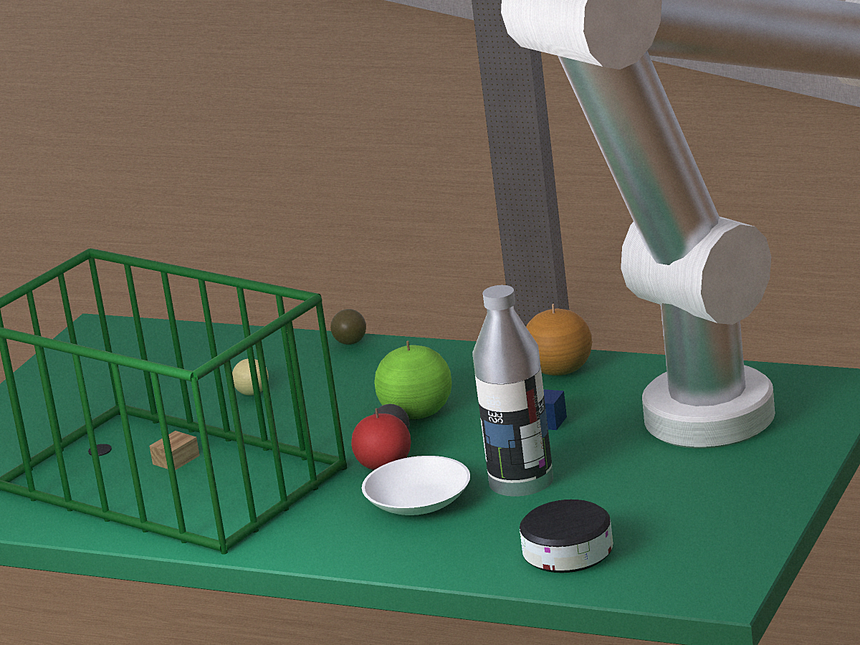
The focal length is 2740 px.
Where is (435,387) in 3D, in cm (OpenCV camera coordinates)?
(0.6, 6.7, 282.5)

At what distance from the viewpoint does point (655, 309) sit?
472.1 centimetres

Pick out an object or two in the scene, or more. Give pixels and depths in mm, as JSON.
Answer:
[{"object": "coin", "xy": [102, 449], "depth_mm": 2882}, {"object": "block", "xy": [180, 449], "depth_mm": 2822}]

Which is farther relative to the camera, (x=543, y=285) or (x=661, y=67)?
(x=661, y=67)

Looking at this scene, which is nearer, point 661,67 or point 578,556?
point 578,556

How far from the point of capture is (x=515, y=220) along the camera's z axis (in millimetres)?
4493

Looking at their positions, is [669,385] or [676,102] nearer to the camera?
[669,385]

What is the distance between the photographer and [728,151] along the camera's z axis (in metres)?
5.350

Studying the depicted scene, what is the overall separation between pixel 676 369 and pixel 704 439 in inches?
2.98

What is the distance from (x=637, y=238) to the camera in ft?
8.862

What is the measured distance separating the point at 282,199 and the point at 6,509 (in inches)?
104.57

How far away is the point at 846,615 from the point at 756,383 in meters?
1.065

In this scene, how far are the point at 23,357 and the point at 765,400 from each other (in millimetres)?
2379

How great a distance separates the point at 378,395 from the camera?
9.331 feet

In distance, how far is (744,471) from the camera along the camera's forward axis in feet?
8.763

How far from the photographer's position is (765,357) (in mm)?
4498

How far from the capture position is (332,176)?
5.486 meters

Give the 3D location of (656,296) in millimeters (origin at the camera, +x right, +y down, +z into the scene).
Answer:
(223, -26, 2702)
